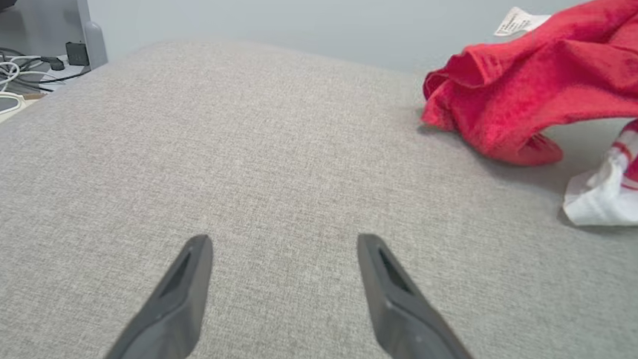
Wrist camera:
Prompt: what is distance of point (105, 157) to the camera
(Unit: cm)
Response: 23.4

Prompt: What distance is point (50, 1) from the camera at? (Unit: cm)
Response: 182.4

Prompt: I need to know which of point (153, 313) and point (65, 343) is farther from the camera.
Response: point (65, 343)

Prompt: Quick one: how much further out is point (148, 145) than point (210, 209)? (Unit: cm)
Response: 4.2

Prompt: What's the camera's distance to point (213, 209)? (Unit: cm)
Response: 20.7

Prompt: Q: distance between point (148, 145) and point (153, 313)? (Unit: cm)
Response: 20.2

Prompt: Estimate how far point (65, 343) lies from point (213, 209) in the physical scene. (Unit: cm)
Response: 9.7

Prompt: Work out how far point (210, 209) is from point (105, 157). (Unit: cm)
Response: 9.0

